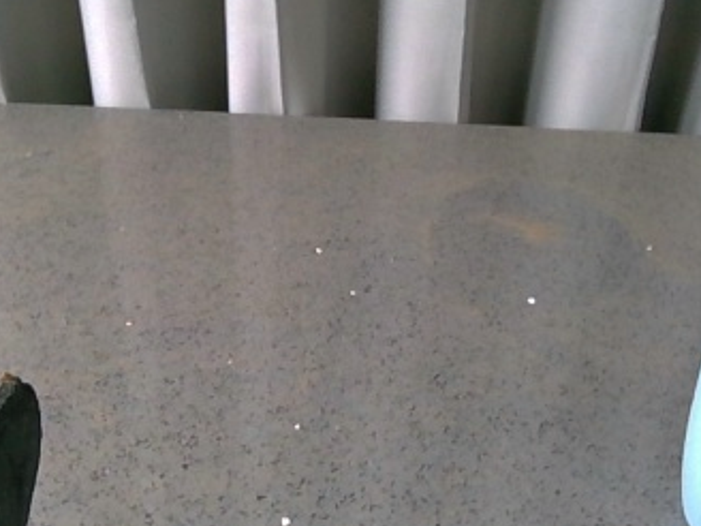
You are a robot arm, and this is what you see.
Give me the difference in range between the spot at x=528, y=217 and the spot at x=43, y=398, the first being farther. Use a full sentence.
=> Relative to the camera, the spot at x=528, y=217 is deeper than the spot at x=43, y=398 by 0.176 m.
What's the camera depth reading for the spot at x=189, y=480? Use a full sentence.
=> The spot at x=189, y=480 sits 0.400 m from the camera.
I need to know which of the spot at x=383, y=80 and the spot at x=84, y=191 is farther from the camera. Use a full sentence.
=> For the spot at x=383, y=80 versus the spot at x=84, y=191, the deeper object is the spot at x=383, y=80.
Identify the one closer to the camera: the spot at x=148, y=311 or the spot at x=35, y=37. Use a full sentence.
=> Looking at the spot at x=148, y=311 and the spot at x=35, y=37, the camera sits closer to the spot at x=148, y=311.
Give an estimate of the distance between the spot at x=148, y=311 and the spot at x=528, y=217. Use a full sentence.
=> The Euclidean distance from the spot at x=148, y=311 to the spot at x=528, y=217 measures 0.277 m.
